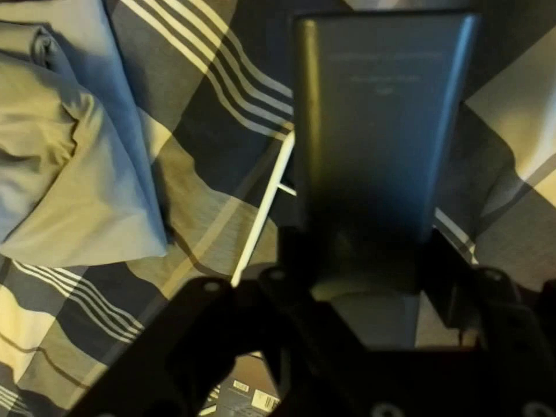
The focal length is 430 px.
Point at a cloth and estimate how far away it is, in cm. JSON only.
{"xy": [29, 191], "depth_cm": 30.3}
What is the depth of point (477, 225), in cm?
27.8
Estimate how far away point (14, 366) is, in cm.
54.7
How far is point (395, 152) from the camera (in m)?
0.127
